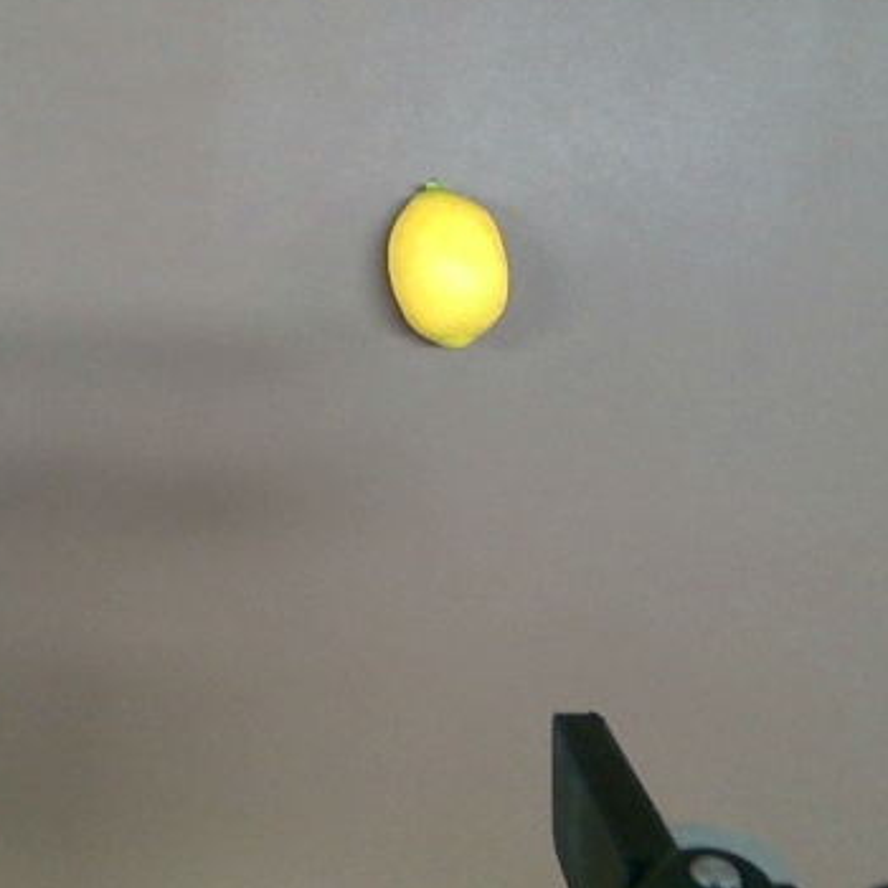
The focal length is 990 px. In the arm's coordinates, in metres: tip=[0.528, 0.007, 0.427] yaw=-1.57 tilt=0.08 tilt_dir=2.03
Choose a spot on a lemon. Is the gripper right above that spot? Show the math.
Lemon: at (445, 247)
Spot straight below the gripper: (355, 365)
Offset right in the picture ~ 0.050 m
Offset up in the picture ~ 0.070 m
Picture right, in the arm's axes = (cos(yaw), sin(yaw)) = (cos(-1.57), sin(-1.57)) = (0.001, -1.000)
Picture up, in the arm's axes = (-sin(yaw), cos(yaw)) = (1.000, 0.001)
Move = offset right * picture right + offset up * picture up = 0.050 * (0.001, -1.000) + 0.070 * (1.000, 0.001) = (0.070, -0.050) m
Goal = tip + move = (0.528, 0.007) + (0.070, -0.050) = (0.598, -0.043) m
Distance to move = sqrt(0.070**2 + (-0.050)**2) = 0.086 m
Lined up (within 0.02 m)? 0.086 >= 0.02, so no
